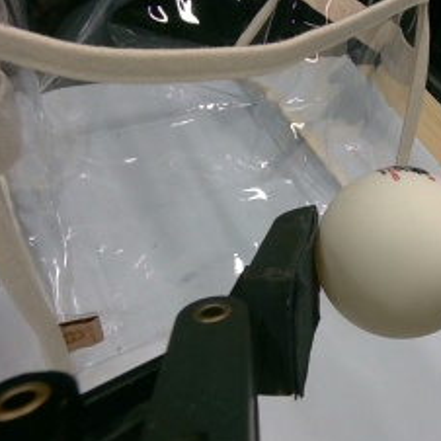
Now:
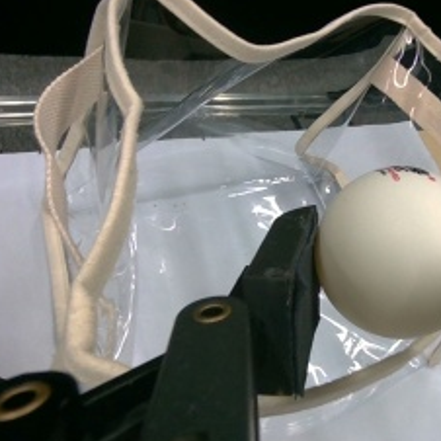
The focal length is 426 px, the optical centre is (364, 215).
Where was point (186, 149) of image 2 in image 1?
[124, 89]
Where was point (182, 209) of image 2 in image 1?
[125, 140]
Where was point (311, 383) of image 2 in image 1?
hidden
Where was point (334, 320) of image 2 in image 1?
hidden
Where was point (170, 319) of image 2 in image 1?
[122, 227]
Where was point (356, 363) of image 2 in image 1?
hidden
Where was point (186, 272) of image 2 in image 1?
[134, 189]
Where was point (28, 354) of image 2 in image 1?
out of view
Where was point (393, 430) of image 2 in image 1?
hidden
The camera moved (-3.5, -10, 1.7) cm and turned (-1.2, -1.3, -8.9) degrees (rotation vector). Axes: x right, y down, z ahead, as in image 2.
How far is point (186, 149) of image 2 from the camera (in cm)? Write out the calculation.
Match in image 1: (124, 89)
Lens distortion: small
Corrected for the turn = (124, 89) rotated by (1.2, 1.3, 8.9) degrees = (158, 46)
Parallax in y = 46 - 149 = -103 px
Pixels from centre = 46 - 215 = -169 px
Depth = (focal length * move down - pixels from centre * move ahead) / parallax = (426 * (-10) - (-169) * 1.7) / (-103) = (-4260 - (-287.3)) / (-103) = -3972.7 / (-103) = 38.6 cm
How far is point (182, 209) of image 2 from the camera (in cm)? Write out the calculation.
Match in image 1: (125, 140)
Lens distortion: small
Corrected for the turn = (125, 140) rotated by (1.2, 1.3, 8.9) degrees = (151, 97)
Parallax in y = 97 - 209 = -112 px
Pixels from centre = 97 - 215 = -118 px
Depth = (focal length * move down - pixels from centre * move ahead) / parallax = (426 * (-10) - (-118) * 1.7) / (-112) = (-4260 - (-200.6)) / (-112) = -4059.4 / (-112) = 36.2 cm
